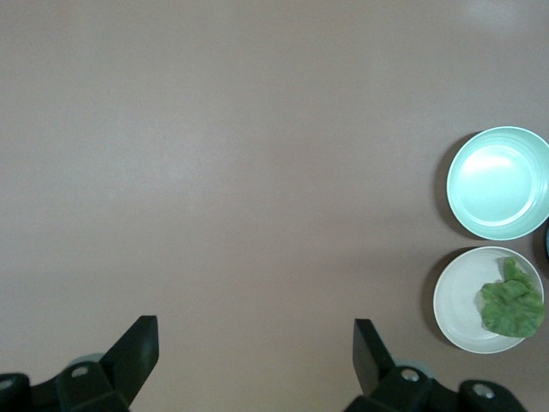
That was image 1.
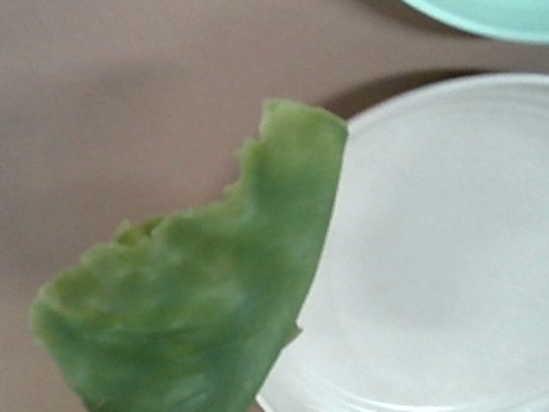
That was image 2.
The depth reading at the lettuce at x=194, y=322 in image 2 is 11.4 cm.
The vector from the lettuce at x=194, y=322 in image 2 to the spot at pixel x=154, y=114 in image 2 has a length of 14.1 cm.
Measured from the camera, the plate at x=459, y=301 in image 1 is 61.0 cm away.
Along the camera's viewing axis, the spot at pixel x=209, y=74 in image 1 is 58.0 cm out.
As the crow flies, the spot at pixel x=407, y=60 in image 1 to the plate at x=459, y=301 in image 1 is 44.6 cm.
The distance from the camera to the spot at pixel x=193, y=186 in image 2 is 25.5 cm.
